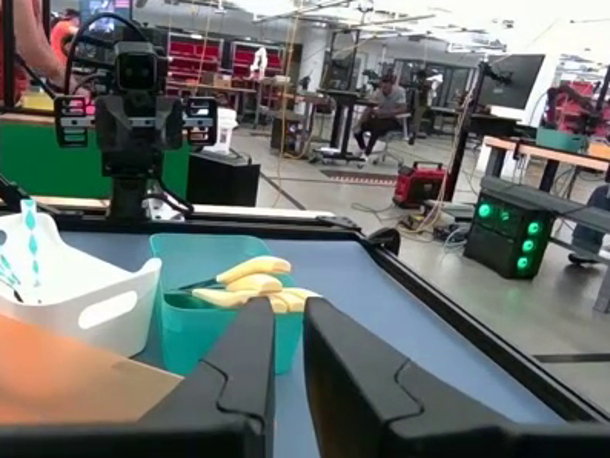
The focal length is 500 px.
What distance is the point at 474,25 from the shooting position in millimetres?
4911

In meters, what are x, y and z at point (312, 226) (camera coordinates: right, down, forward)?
(0.009, -0.004, 0.852)

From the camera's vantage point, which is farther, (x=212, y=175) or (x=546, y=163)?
(x=546, y=163)

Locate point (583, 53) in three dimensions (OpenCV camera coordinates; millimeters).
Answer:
(2241, -1435, 4467)

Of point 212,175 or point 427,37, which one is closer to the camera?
point 212,175

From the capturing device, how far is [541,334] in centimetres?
280.6

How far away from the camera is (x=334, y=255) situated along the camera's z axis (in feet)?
2.50

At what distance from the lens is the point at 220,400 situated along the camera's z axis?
0.204ft

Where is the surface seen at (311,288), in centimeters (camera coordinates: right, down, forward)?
(0.5, 7.3, 62.4)

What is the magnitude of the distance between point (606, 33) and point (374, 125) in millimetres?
1926

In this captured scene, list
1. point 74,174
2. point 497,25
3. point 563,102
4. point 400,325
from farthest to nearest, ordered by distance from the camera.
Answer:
point 497,25 → point 563,102 → point 74,174 → point 400,325

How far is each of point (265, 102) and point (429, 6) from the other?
1.75 m

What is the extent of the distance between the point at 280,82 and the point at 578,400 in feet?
15.45

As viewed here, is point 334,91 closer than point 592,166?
No

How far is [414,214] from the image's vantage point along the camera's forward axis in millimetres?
4809

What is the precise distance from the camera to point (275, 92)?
4.92m

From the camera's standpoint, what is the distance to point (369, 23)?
16.277ft

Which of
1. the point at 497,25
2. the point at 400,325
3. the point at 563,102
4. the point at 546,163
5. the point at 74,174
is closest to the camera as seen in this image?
the point at 400,325

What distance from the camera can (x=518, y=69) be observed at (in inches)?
168.64

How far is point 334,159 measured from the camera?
5.12 meters

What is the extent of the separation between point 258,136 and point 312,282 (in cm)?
458.1

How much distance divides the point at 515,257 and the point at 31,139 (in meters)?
3.12
